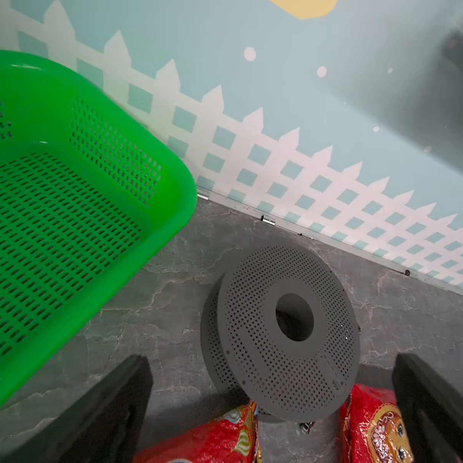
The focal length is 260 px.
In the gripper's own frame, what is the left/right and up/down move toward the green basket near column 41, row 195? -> 275 mm left, then 24 mm down
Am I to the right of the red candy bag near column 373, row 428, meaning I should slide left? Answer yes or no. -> no
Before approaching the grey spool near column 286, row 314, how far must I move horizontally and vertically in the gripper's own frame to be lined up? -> 26 mm right, then 177 mm down
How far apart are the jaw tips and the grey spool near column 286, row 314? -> approx. 272 mm
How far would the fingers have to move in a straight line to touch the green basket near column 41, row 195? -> approx. 362 mm
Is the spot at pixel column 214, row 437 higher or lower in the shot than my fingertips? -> lower
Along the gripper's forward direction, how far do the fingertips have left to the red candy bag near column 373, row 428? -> approx. 111 mm
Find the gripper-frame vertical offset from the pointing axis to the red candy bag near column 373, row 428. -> 256 mm down
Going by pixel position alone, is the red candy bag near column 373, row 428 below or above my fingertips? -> below
